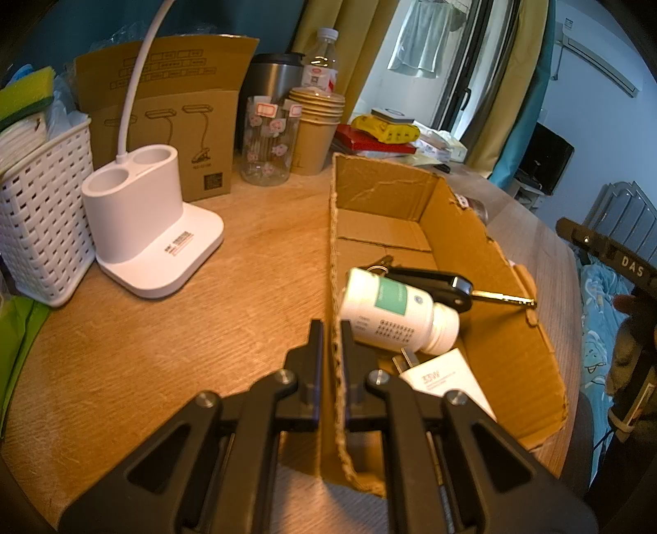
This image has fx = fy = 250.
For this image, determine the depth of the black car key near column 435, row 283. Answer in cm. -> around 15.3 cm
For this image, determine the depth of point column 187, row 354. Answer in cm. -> around 12.8 cm
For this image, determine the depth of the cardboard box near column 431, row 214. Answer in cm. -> around 25.8 cm
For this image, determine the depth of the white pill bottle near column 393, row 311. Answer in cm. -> around 13.4 cm
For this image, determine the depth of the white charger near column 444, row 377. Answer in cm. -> around 11.6 cm
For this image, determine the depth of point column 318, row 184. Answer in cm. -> around 31.8 cm
